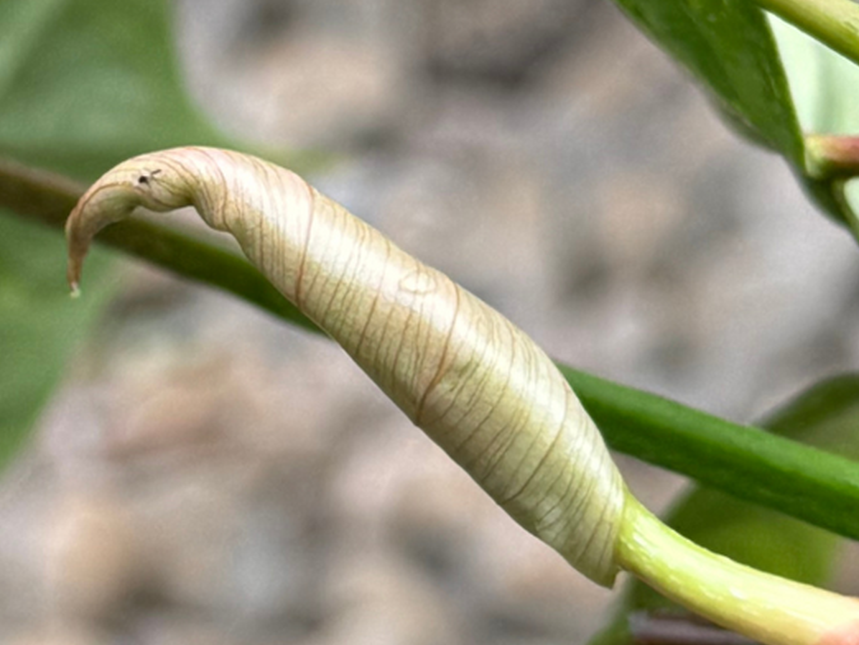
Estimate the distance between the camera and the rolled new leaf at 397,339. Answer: about 35.9 cm
